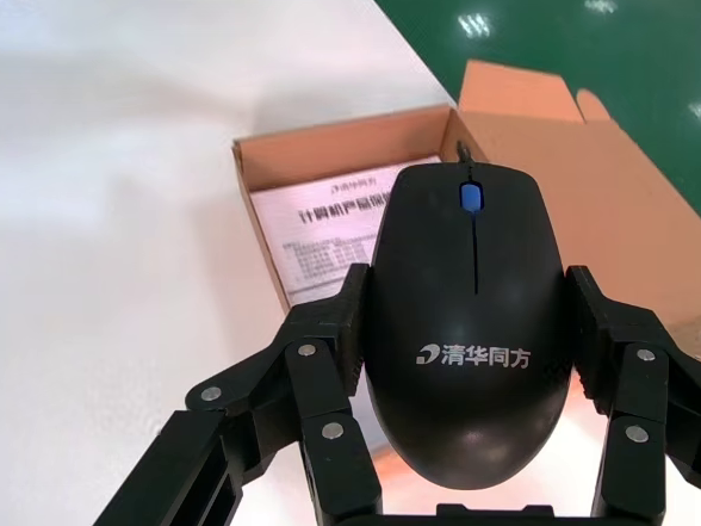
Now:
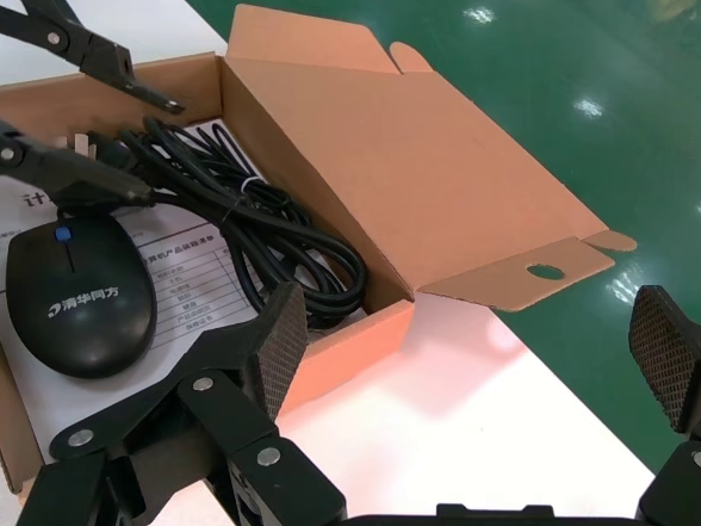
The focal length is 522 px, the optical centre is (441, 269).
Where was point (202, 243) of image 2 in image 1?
hidden
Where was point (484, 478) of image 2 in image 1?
hidden
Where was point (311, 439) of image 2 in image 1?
hidden
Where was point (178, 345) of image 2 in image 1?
hidden
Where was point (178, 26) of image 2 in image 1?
[388, 56]
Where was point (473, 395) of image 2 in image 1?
hidden
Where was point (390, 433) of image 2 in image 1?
[575, 456]
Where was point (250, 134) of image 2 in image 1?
hidden
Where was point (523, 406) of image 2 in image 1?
hidden
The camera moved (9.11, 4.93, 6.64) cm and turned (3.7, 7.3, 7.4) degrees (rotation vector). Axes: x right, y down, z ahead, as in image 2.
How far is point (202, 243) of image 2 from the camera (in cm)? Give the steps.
Same point in image 1: hidden, so can't triangulate
Depth by eye ≈ 32.2 cm
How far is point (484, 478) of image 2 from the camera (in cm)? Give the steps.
Same point in image 1: hidden, so can't triangulate
Depth by eye ≈ 28.3 cm
